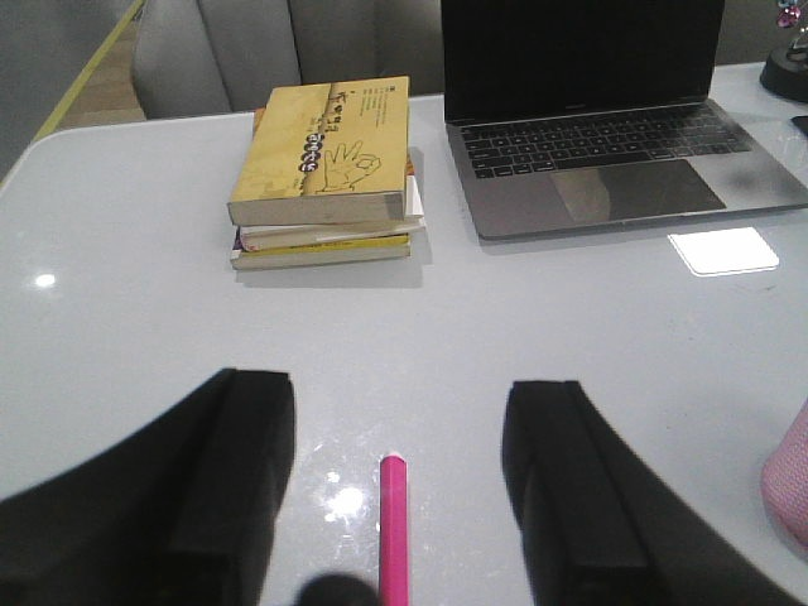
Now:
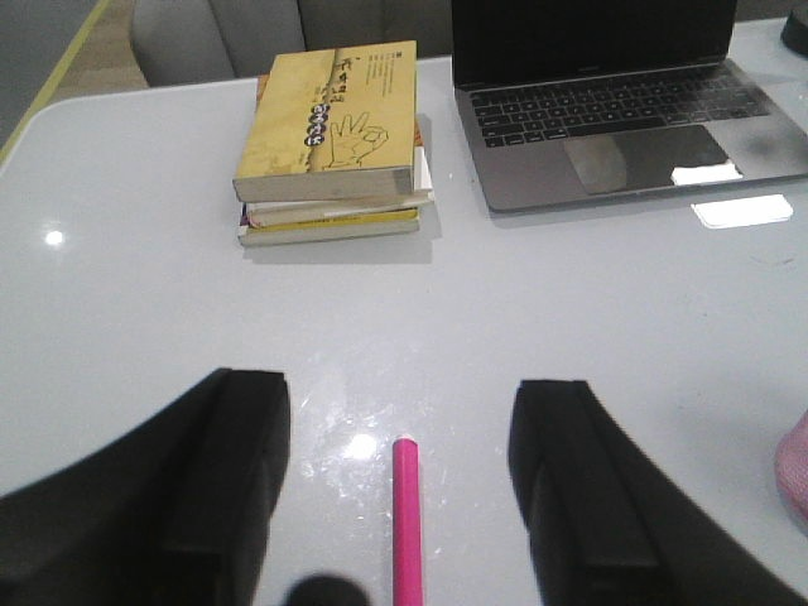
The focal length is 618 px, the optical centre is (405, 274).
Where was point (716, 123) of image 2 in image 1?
[698, 157]
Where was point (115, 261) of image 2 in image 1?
[108, 284]
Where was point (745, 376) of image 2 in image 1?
[731, 398]
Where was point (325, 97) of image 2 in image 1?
[320, 127]
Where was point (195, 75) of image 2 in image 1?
[193, 110]
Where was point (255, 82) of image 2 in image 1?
[251, 116]
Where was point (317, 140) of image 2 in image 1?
[311, 167]
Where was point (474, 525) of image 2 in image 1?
[462, 543]
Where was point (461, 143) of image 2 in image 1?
[452, 174]
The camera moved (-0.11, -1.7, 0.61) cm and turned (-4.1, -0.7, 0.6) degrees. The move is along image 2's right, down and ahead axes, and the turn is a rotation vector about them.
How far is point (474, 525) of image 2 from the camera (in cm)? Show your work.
Same point in image 1: (462, 543)
Lens distortion: small
With the camera's turn undone = (462, 543) rotated by (4.1, 0.7, -0.6) degrees = (470, 492)
Parallax in y = 492 − 525 = -33 px
Pixels from centre = 492 − 274 = 218 px
Depth = (focal length × move down − pixels from centre × move ahead) ÷ parallax = (618 × (-1.7) − 218 × 0.61) ÷ (-33) = (-1050.6 − 132.98) ÷ (-33) = -1183.58 ÷ (-33) = 35.9 cm
